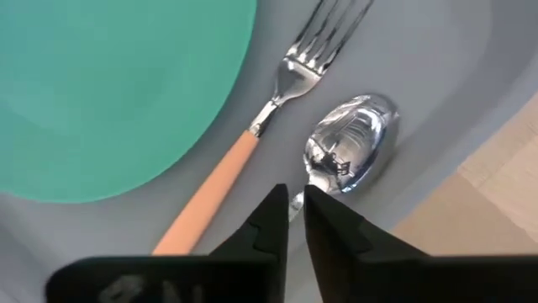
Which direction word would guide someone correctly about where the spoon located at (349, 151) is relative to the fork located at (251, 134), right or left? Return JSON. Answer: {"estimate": "right"}
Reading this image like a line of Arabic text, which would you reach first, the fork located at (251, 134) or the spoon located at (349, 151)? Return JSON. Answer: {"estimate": "the spoon"}
